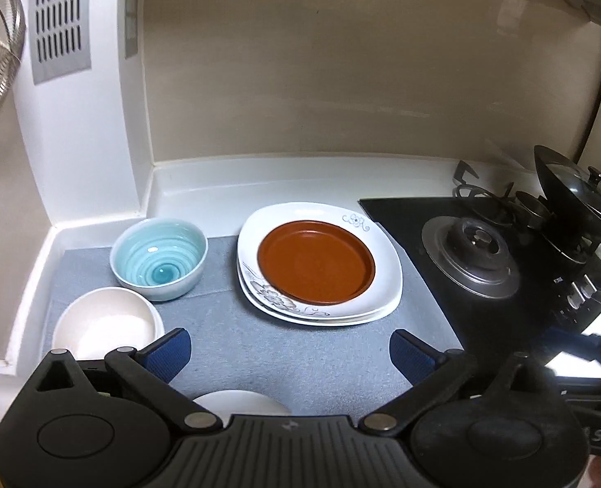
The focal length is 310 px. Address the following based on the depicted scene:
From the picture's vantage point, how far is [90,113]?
0.874 feet

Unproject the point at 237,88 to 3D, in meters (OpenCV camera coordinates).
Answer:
(-0.100, -0.252, 0.439)

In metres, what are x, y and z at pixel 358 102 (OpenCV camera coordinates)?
(0.106, -0.261, 0.513)

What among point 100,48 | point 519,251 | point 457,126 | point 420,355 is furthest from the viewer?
point 457,126

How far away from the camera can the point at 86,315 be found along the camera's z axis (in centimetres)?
25.8

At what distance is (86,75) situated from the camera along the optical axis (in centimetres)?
23.5

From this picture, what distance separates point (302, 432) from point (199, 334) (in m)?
0.28

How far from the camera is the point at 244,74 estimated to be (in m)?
0.43

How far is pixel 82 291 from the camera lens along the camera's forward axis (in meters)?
0.30

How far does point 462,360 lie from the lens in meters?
0.09

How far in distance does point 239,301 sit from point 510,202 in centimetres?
62.4

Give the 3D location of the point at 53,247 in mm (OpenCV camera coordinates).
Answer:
(-332, 1, 310)

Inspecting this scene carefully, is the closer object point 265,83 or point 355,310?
point 355,310

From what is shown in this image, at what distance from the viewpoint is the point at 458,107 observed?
0.57m

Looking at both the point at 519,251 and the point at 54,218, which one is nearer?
the point at 54,218

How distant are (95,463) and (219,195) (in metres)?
0.50

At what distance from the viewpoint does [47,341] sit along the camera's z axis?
24.4cm

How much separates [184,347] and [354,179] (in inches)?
21.16

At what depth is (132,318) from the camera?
0.28 metres

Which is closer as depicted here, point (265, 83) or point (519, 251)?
point (265, 83)

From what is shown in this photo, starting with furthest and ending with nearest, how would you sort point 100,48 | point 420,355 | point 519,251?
point 519,251 → point 100,48 → point 420,355

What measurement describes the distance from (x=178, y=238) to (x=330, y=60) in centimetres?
37.5

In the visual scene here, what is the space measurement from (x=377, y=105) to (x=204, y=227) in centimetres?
38.6
